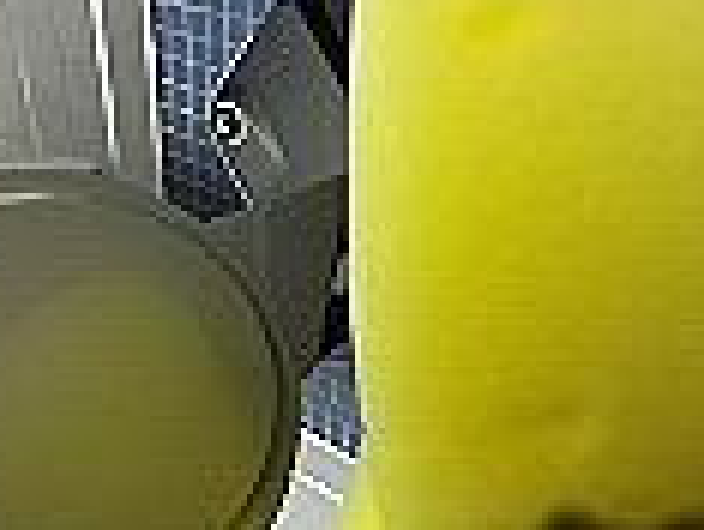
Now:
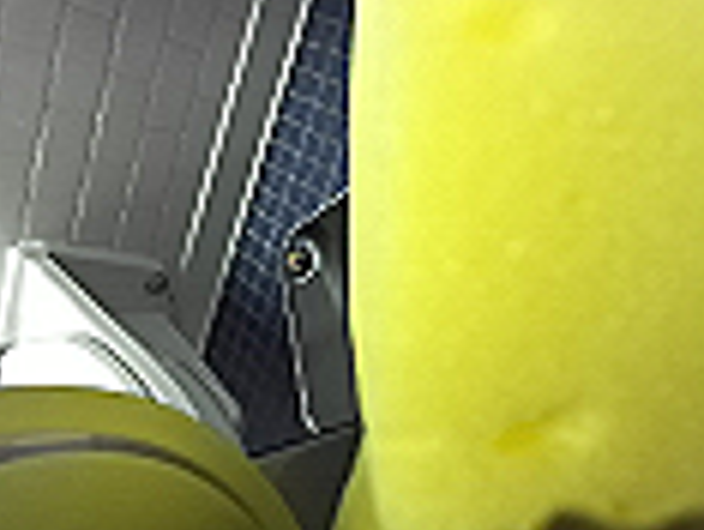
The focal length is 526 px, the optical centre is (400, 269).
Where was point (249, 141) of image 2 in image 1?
[129, 7]
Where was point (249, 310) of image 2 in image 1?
[196, 183]
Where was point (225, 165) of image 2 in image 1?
[115, 41]
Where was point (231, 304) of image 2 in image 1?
[176, 182]
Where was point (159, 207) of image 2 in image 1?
[66, 104]
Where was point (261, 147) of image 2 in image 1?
[144, 11]
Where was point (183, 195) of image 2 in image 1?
[85, 85]
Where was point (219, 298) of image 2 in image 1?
[162, 179]
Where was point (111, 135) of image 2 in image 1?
out of view
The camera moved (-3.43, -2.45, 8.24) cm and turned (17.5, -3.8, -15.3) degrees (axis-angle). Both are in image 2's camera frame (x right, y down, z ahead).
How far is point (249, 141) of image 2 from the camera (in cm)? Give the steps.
In image 1: (129, 7)
Lens distortion: small
Without the rotation = (129, 7) rotated by (-17.5, 3.8, 15.3) degrees = (246, 141)
Parallax in x = 246 - 249 = -3 px, too small to triangulate
Depth ≈ 112.4 cm
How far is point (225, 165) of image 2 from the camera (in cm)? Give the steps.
In image 1: (115, 41)
Lens distortion: small
Without the rotation = (115, 41) rotated by (-17.5, 3.8, 15.3) degrees = (223, 163)
Parallax in x = 223 - 225 = -2 px, too small to triangulate
Depth ≈ 110.4 cm
